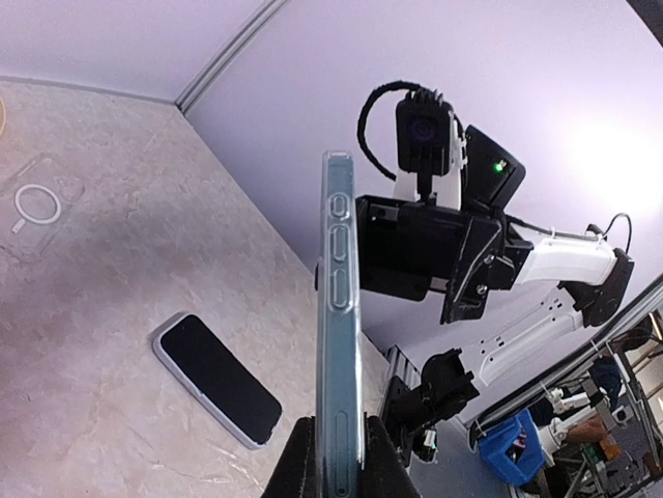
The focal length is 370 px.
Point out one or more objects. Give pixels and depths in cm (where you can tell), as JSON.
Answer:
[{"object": "ring", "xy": [36, 208]}, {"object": "phone", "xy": [340, 311], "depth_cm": 8.6}]

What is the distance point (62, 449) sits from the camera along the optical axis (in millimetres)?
181

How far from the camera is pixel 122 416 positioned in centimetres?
24.0

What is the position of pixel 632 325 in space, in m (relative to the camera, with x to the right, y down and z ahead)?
(0.654, 0.164, 0.599)

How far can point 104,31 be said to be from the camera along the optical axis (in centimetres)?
42.9

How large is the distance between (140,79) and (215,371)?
580 millimetres

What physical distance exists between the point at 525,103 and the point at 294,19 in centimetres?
51.1

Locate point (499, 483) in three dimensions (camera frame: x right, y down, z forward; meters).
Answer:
(0.399, 0.558, 0.686)

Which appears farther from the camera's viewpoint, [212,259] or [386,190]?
[386,190]

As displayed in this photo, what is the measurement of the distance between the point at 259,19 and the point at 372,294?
0.652 metres

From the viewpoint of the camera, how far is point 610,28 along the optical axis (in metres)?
0.505

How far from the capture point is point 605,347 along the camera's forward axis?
0.623 meters

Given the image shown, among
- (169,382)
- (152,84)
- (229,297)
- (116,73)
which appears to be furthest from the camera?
(152,84)

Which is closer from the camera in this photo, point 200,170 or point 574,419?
point 200,170

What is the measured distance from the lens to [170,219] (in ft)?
1.516

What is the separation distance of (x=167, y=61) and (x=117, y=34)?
15.9cm

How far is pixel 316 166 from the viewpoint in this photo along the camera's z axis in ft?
2.419

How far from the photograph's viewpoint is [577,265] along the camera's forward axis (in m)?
0.374
